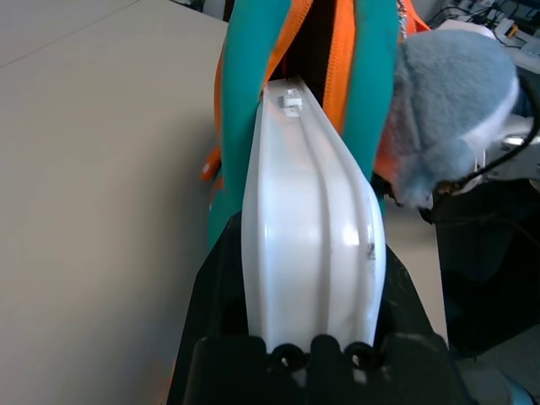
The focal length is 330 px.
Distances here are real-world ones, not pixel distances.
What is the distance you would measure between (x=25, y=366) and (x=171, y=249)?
0.436ft

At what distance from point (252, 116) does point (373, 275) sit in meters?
0.099

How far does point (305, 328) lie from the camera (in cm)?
7.2

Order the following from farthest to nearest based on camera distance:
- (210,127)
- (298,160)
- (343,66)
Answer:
(210,127)
(343,66)
(298,160)

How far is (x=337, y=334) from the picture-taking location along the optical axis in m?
0.072

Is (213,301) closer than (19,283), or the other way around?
(213,301)

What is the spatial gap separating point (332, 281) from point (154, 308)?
0.235 meters

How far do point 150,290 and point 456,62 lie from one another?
0.264 m

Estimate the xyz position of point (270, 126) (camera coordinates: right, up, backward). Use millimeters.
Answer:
(0, 24, -105)

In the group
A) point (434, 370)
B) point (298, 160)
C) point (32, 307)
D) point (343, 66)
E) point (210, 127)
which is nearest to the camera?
point (434, 370)

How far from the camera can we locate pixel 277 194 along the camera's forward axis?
0.082 metres

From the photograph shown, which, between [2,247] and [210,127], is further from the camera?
[210,127]

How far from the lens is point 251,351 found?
6.2cm

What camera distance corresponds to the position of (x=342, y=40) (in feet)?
0.460

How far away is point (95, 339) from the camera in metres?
0.242

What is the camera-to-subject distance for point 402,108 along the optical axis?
0.159 m

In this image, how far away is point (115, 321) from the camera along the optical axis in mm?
254

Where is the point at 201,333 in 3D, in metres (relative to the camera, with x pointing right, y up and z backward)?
(-0.015, -0.027, -0.070)

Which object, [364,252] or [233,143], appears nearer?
[364,252]

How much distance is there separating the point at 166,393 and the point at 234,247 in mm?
200

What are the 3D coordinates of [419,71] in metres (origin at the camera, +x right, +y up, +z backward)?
(0.070, 0.063, -0.156)

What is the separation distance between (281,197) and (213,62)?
559 millimetres

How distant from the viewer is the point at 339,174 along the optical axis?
86mm
